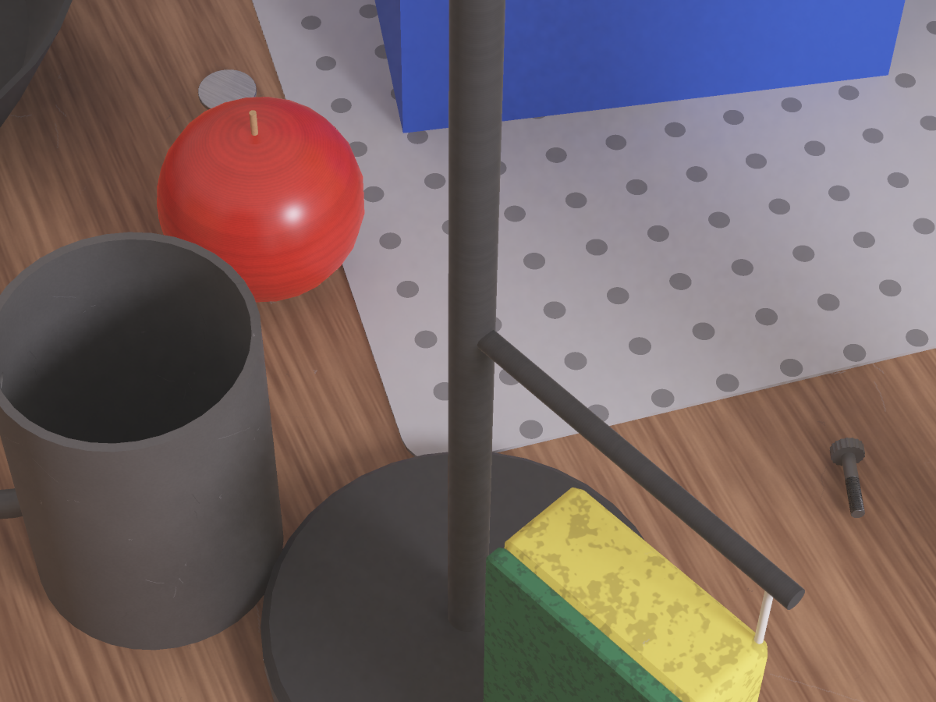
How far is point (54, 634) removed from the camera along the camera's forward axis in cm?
71.9

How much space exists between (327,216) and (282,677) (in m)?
0.168

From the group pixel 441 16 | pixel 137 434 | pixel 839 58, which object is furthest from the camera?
pixel 839 58

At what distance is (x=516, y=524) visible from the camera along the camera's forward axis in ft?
2.397

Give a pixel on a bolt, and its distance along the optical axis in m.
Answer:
[849, 459], 0.755 m

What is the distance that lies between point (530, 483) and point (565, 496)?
0.494ft

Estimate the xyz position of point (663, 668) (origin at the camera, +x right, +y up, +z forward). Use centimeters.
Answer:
(5.0, -8.2, 55.7)

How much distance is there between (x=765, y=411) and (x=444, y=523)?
130mm

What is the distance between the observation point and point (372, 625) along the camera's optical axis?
70.6 cm

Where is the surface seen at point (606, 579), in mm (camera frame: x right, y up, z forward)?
(37, -61, 574)

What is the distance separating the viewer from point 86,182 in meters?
0.844

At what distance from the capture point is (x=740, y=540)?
0.543 meters

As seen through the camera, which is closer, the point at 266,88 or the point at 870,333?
the point at 870,333

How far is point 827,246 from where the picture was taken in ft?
2.705

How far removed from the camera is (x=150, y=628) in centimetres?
70.5

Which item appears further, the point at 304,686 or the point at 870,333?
the point at 870,333

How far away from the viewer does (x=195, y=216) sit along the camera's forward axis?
2.493ft

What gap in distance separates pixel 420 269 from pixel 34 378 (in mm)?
174
